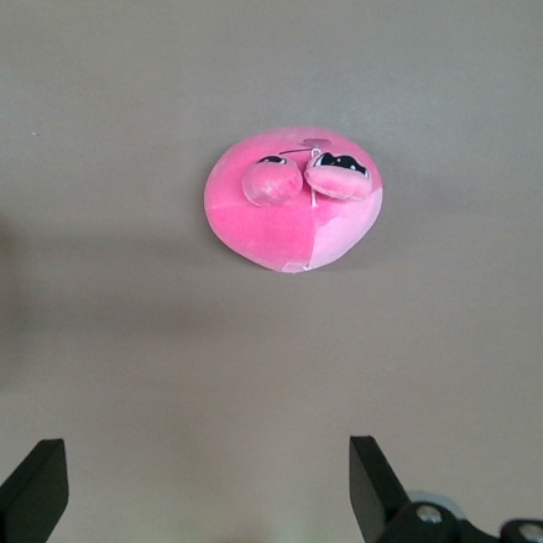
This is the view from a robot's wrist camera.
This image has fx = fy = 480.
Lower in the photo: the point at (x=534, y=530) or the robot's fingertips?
the point at (x=534, y=530)
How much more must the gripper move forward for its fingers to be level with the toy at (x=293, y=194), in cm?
26.5 centimeters
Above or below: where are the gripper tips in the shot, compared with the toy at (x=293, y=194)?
below
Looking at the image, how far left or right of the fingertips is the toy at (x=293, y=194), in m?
right by 0.059 meters
